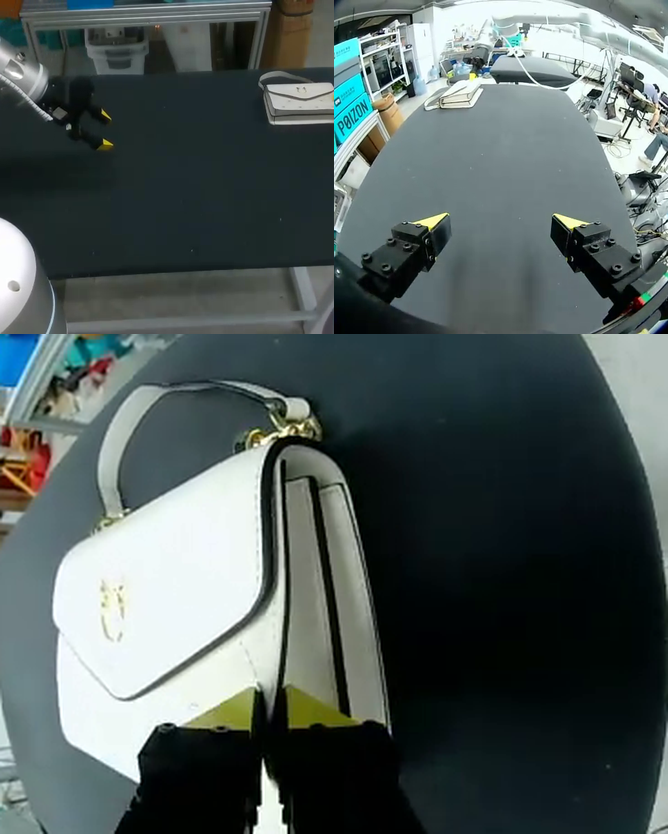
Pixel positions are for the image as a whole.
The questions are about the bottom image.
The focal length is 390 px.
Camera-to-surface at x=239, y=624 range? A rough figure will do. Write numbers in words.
One hundred ten millimetres
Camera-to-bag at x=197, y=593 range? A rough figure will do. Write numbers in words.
One hundred twenty millimetres
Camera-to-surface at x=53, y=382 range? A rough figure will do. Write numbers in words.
One thousand eight hundred ninety millimetres
